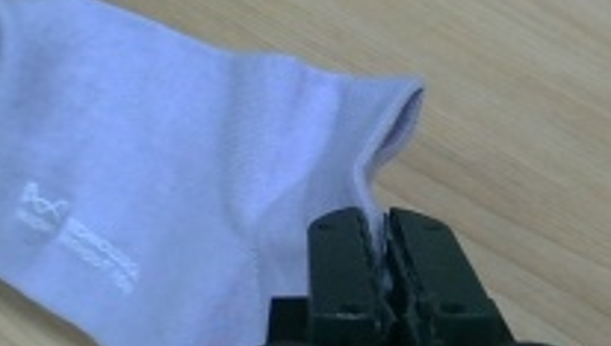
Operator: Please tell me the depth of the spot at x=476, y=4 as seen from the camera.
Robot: approximately 24.1 cm
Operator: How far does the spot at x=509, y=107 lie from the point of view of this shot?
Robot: approximately 20.7 cm
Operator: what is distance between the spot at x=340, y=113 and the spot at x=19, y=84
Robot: approximately 9.6 cm
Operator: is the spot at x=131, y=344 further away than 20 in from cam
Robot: no
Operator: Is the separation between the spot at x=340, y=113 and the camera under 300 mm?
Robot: yes
